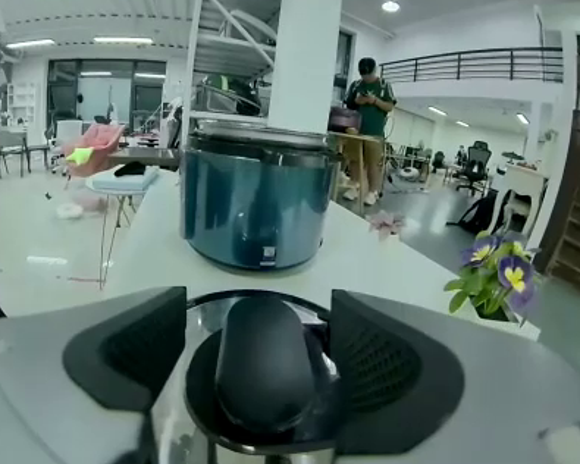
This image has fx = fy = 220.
(1) whats closer to the camera the point at 345,220 or the point at 203,137
Solution: The point at 203,137
(2) Hey, which is nearer the camera, the point at 213,144 or the point at 435,282?
Solution: The point at 213,144
(3) Tell me the distance from the viewpoint to the point at 314,232.
Solution: 0.341m
(4) Work out how far the point at 213,55 is from the camera's viewpoint.
Solution: 1.077m
(5) Need depth of the point at 146,185 from the camera.
Solution: 0.861m
